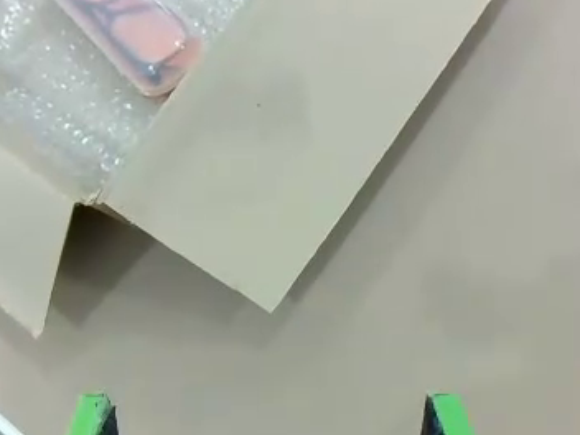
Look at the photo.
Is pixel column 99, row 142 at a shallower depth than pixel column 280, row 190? no
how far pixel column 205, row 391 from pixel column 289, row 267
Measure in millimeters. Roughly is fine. 110 mm
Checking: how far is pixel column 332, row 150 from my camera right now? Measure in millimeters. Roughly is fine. 370 mm
